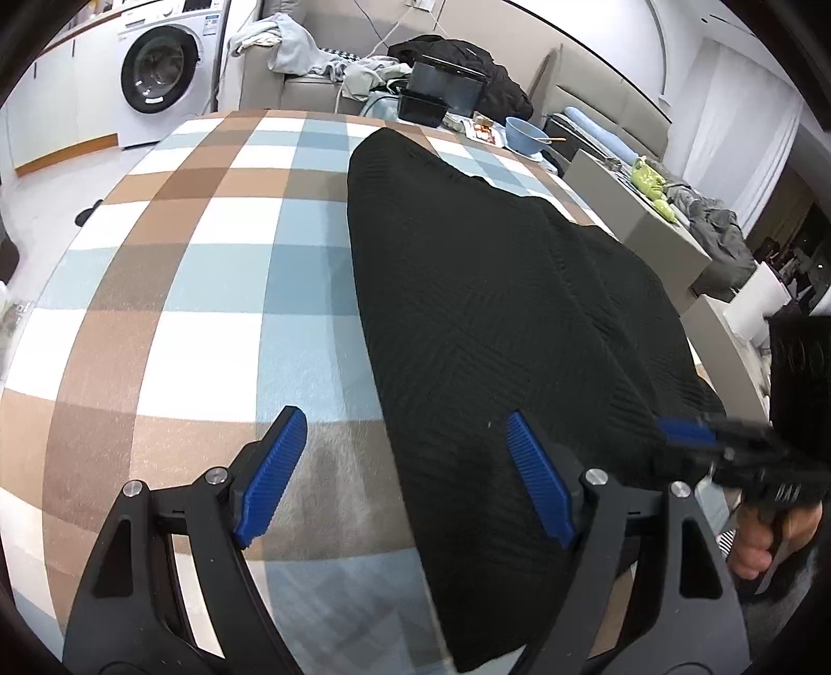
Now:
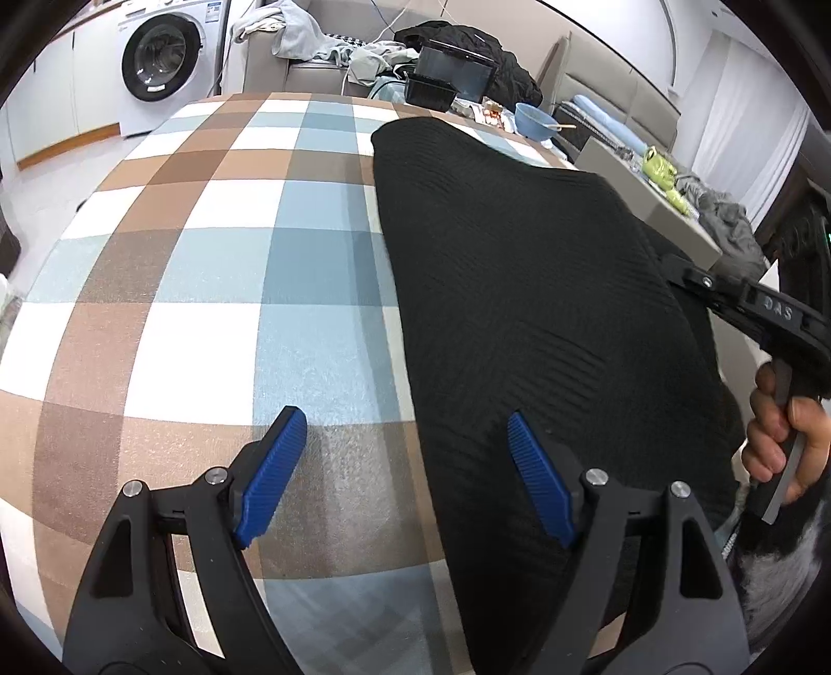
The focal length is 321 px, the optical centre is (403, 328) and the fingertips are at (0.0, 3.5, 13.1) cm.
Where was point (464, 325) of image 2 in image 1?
[427, 335]
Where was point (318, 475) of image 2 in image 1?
[315, 466]
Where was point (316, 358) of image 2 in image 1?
[313, 362]
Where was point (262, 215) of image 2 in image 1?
[262, 232]
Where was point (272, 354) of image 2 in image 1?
[274, 359]
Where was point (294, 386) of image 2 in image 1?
[294, 386]
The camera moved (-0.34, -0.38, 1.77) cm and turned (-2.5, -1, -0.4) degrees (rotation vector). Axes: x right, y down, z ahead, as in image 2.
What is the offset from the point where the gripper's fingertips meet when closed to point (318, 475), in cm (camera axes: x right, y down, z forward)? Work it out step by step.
In image 1: (315, 466)
Lens distortion: large, but it mostly cancels out here
With the camera's turn undone = (315, 466) rotated by (2.5, 1, 0.4) degrees = (322, 449)
Disparity in y = 449 − 475 = -26 px
Pixels from centre = 449 − 328 = 121 px
Depth = (focal length × move down − pixels from centre × move ahead) / disparity = (321 × (-0.38) − 121 × 1.77) / (-26) = (-121.98 − 214.17) / (-26) = -336.15 / (-26) = 12.9 cm
Right of the camera ≈ -3.8 cm
Down from the camera ≈ 6.6 cm
From the fingertips = (right, down, depth) − fingertips = (-3.8, 6.6, 12.9) − (0.0, 3.5, 13.1) = (-3.8, 3.1, -0.2) cm
Between the fingers? no
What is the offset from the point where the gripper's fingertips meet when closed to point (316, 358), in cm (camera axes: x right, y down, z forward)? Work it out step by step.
In image 1: (313, 362)
Lens distortion: too large to triangulate
Depth by eye ≈ 15.6 cm
Right of the camera ≈ -4.4 cm
Down from the camera ≈ 1.5 cm
From the fingertips = (right, down, depth) − fingertips = (-4.4, 1.5, 15.6) − (0.0, 3.5, 13.1) = (-4.4, -2.0, 2.5) cm
Between the fingers? no
